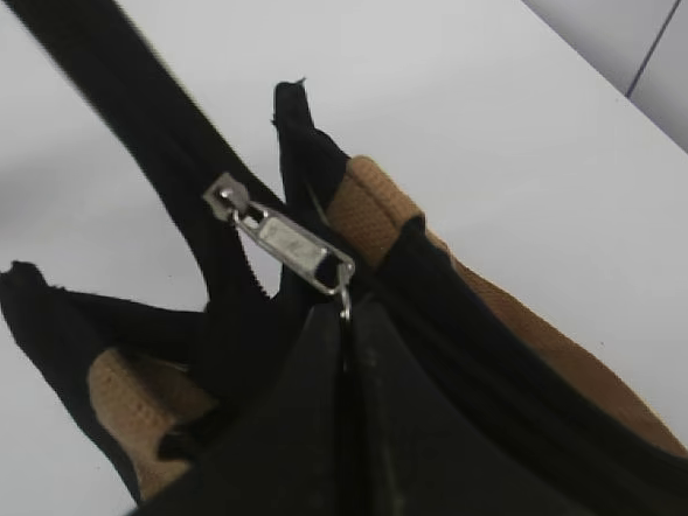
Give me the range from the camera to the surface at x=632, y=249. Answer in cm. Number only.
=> 34.3
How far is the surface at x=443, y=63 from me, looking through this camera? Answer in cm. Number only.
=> 42.9
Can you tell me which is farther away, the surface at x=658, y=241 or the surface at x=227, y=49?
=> surface at x=227, y=49
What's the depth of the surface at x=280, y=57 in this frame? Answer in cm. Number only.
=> 44.7
